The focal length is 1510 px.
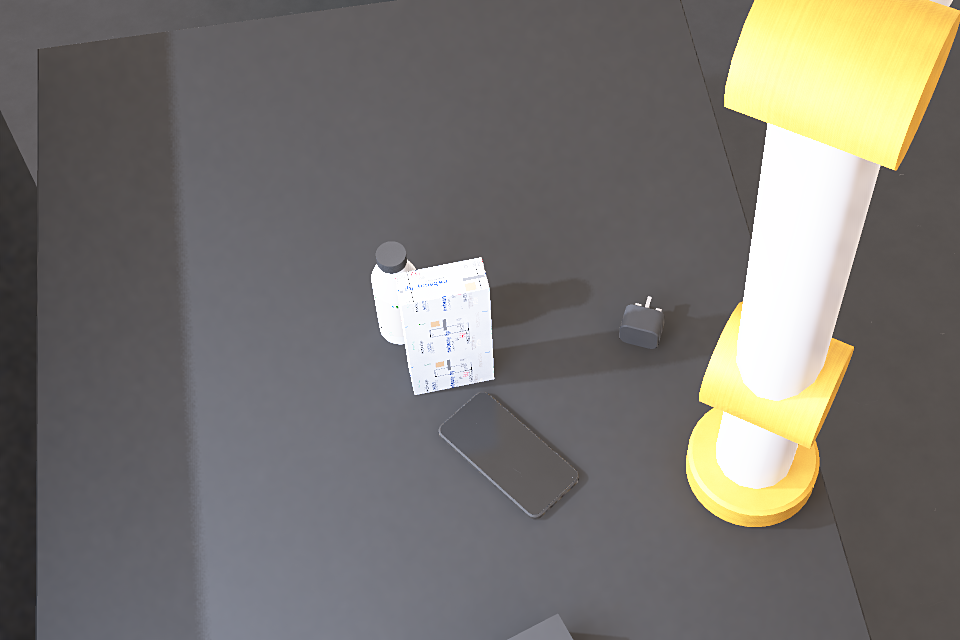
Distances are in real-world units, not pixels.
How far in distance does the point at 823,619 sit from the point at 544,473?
0.300 meters

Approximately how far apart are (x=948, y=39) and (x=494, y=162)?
0.898 m

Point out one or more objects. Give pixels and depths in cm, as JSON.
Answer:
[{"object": "plug", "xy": [642, 325], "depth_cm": 155.0}, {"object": "phone", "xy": [509, 455], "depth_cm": 150.7}]

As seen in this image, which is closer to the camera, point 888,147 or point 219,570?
point 888,147

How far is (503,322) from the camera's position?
5.242 feet

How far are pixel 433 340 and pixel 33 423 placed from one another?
0.644 metres

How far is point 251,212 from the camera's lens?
66.27 inches

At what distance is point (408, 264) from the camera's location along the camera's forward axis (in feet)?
4.930

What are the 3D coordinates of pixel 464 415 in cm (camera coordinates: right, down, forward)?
(-1.6, 9.7, 153.2)

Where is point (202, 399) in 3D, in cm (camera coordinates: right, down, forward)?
(-28.8, 8.2, 156.2)

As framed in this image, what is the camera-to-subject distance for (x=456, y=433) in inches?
59.92

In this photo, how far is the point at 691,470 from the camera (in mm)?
1467

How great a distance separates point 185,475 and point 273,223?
314mm

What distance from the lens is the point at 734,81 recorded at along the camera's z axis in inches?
34.08

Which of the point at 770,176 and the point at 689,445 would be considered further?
the point at 689,445

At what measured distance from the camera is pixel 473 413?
5.030ft

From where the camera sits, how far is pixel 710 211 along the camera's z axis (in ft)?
5.456

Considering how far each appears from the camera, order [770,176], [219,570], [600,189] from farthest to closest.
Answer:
[600,189]
[219,570]
[770,176]
